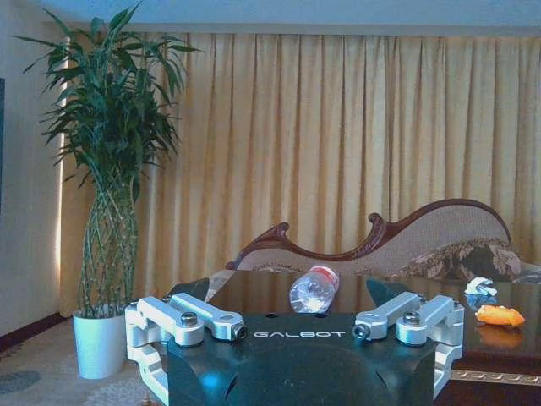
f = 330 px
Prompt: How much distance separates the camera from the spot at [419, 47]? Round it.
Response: Approximately 258 centimeters

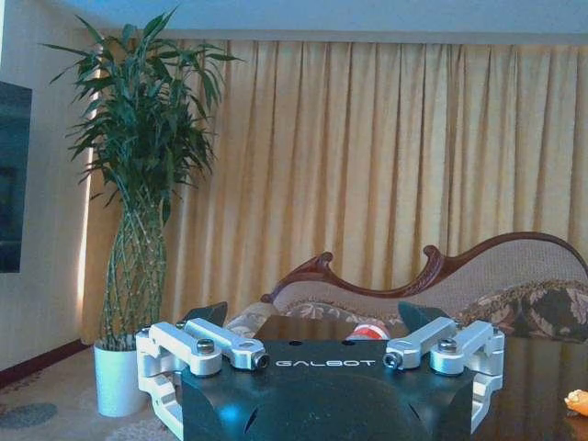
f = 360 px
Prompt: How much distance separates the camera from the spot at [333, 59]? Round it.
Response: Approximately 254 centimeters

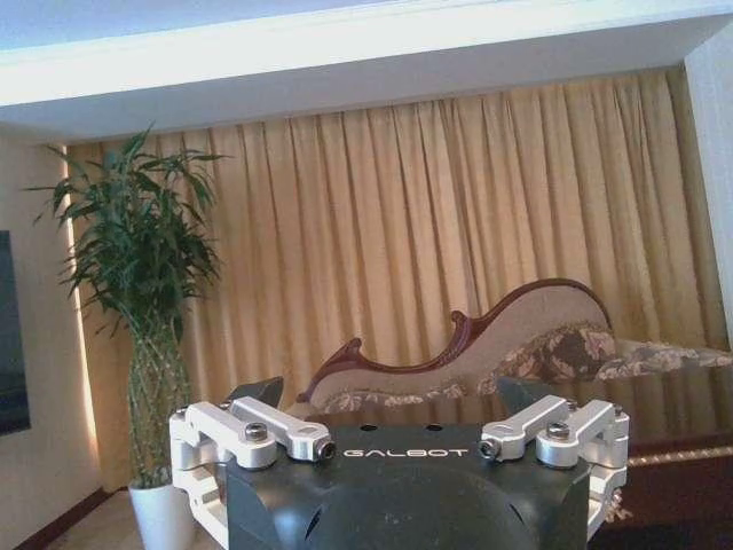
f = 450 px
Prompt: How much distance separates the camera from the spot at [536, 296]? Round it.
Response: Approximately 240 centimeters

